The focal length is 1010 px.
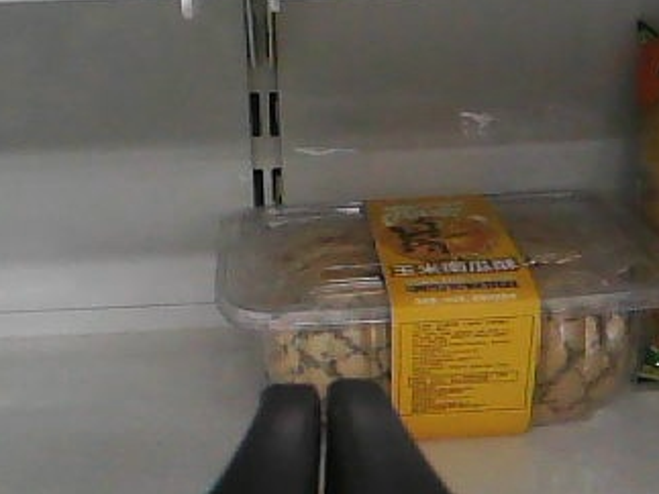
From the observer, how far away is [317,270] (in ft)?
1.739

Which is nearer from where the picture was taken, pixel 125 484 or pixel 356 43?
pixel 125 484

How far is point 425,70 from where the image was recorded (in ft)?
1.997

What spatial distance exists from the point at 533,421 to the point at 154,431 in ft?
0.680

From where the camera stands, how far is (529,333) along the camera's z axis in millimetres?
496

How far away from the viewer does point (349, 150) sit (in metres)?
0.628

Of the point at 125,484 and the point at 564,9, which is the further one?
the point at 564,9

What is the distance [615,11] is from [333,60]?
0.170 meters

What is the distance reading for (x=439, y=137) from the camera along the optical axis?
0.626 m

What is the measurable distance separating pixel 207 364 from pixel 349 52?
21.2 cm

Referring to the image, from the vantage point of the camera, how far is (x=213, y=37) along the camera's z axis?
599mm

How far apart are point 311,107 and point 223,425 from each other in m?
0.199

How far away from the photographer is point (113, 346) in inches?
25.69

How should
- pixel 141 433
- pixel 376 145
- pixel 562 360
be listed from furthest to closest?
1. pixel 376 145
2. pixel 141 433
3. pixel 562 360

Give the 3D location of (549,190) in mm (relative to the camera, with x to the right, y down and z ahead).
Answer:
(140, -35, 636)

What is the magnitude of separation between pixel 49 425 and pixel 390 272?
8.53 inches

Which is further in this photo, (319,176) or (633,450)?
(319,176)

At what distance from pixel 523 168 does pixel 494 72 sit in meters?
0.066

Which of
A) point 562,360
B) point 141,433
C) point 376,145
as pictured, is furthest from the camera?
point 376,145

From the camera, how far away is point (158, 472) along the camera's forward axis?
527 mm

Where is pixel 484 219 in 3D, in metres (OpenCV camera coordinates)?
(0.089, -0.016, 0.576)

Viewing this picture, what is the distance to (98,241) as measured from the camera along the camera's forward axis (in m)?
0.650

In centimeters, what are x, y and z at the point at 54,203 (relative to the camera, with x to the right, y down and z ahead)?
(-17.5, -2.8, 64.0)
